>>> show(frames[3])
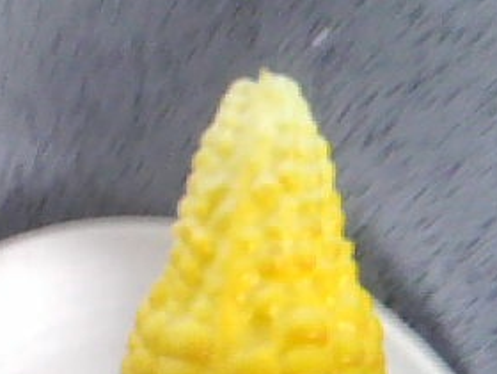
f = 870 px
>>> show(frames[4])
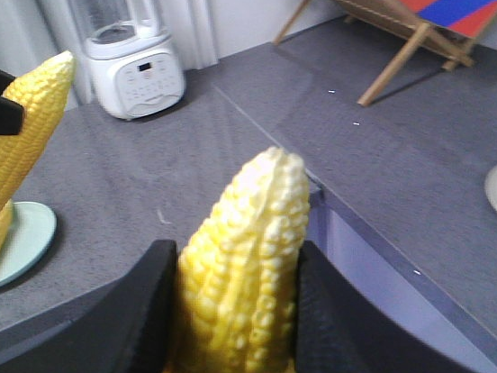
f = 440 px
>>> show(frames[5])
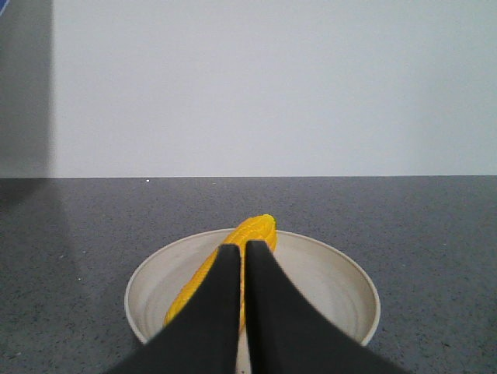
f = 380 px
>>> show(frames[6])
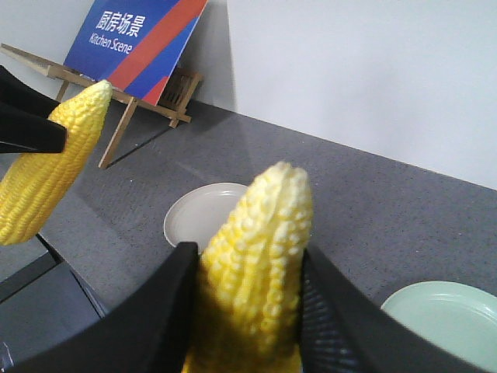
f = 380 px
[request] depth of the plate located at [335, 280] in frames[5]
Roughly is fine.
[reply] roughly 14 in
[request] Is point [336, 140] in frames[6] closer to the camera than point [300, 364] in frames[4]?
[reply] no
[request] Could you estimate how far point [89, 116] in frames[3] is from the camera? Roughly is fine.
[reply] roughly 10 in
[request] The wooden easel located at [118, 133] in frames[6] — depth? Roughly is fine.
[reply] roughly 38 in
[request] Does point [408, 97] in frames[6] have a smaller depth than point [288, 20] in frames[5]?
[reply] no
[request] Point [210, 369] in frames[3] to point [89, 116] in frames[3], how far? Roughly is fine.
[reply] roughly 6 in
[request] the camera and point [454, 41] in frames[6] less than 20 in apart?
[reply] no
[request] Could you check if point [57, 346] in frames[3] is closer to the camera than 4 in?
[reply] no
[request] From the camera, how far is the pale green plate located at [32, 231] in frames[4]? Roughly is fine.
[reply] roughly 28 in
